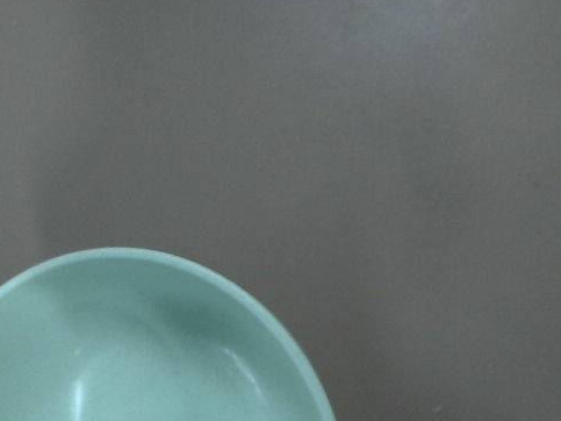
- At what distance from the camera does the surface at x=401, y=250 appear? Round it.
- 12 inches
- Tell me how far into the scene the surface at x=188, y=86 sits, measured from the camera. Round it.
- 13 inches
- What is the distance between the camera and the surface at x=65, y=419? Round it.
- 9 inches
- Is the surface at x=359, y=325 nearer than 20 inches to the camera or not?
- yes
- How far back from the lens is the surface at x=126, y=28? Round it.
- 14 inches
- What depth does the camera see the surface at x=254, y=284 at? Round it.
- 13 inches
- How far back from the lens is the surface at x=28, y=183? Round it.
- 14 inches
